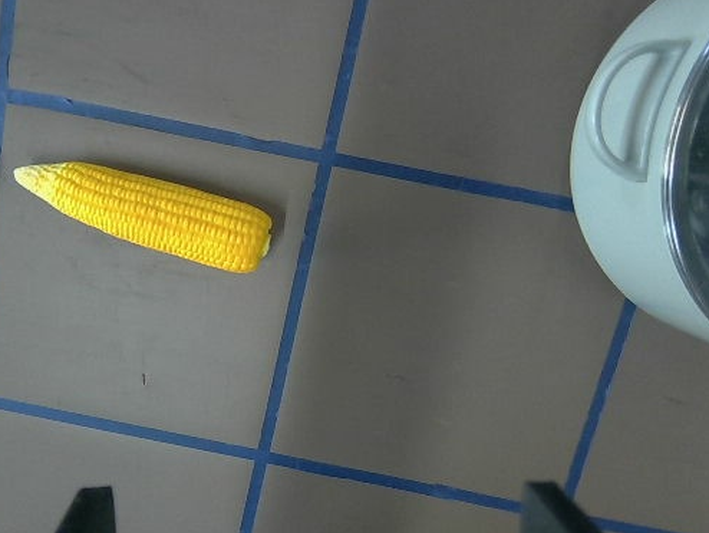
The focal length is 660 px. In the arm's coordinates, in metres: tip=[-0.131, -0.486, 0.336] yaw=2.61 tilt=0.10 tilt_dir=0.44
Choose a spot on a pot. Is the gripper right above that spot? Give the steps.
Pot: pixel (645, 137)
Going straight down, the gripper lands at: (302, 254)
Error right in the picture ≈ 0.182 m
Error up in the picture ≈ 0.085 m
Picture right, in the arm's axes = (cos(yaw), sin(yaw)) = (cos(2.61), sin(2.61)) = (-0.862, 0.507)
Picture up, in the arm's axes = (-sin(yaw), cos(yaw)) = (-0.507, -0.862)
Move = error right × picture right + error up × picture up = 0.182 × (-0.862, 0.507) + 0.085 × (-0.507, -0.862) = (-0.200, 0.019) m
New position = tip + move = (-0.131, -0.486) + (-0.200, 0.019) = (-0.331, -0.467) m
Distance to move = √((-0.200)² + 0.019²) = 0.201 m
Lined up (within 0.02 m)? 0.201 ≥ 0.02, so no
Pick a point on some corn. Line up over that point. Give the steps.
Corn: pixel (181, 221)
Going straight down, the gripper lands at: (302, 254)
Error right in the picture ≈ -0.081 m
Error up in the picture ≈ 0.030 m
Picture right, in the arm's axes = (cos(yaw), sin(yaw)) = (cos(2.61), sin(2.61)) = (-0.862, 0.507)
Picture up, in the arm's axes = (-sin(yaw), cos(yaw)) = (-0.507, -0.862)
Move = error right × picture right + error up × picture up = -0.081 × (-0.862, 0.507) + 0.030 × (-0.507, -0.862) = (0.055, -0.067) m
New position = tip + move = (-0.131, -0.486) + (0.055, -0.067) = (-0.076, -0.553) m
Distance to move = √(0.055² + (-0.067)²) = 0.087 m
Already lined up (within 0.02 m)? 0.087 ≥ 0.02, so no
